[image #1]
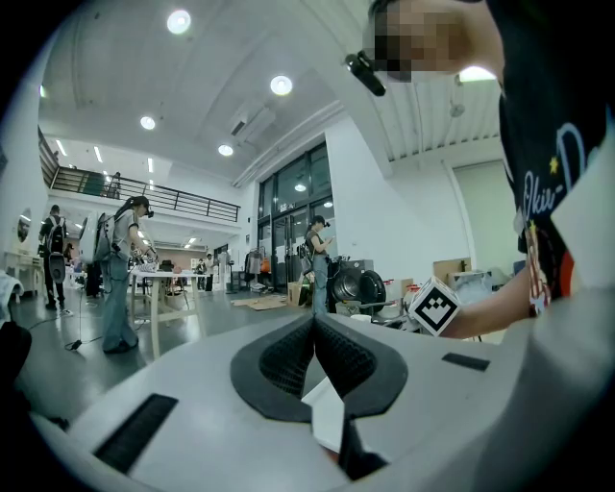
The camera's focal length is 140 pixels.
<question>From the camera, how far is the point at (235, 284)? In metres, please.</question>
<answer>4.91 metres</answer>
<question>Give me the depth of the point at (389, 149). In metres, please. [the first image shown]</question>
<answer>2.02 metres</answer>
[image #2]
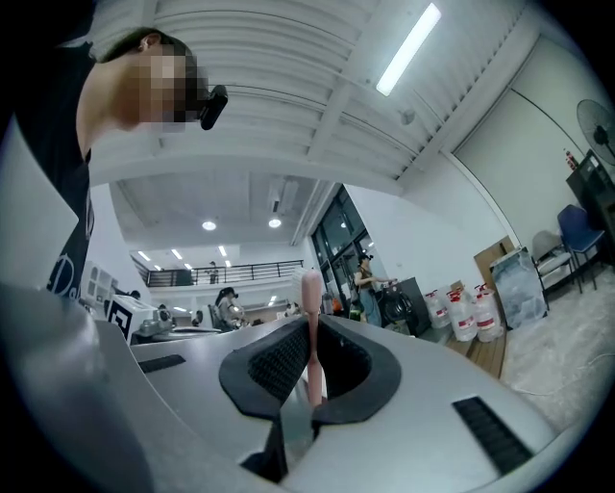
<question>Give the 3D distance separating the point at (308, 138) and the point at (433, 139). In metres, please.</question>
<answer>2.18 metres</answer>
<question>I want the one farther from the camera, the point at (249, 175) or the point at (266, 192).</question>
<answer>the point at (266, 192)</answer>
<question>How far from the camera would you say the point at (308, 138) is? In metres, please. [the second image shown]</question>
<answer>1.54 metres</answer>
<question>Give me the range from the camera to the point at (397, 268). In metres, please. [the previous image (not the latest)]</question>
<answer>2.22 metres</answer>
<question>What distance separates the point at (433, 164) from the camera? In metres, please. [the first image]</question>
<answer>1.90 metres</answer>
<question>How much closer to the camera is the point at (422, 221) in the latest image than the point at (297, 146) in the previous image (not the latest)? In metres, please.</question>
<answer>1.80 metres</answer>
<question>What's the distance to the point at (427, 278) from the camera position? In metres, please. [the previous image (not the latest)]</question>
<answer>1.90 metres</answer>
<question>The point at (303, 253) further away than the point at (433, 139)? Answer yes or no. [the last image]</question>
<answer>yes</answer>
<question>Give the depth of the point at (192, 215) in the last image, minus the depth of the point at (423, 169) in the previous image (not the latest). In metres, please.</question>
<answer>2.89 metres</answer>
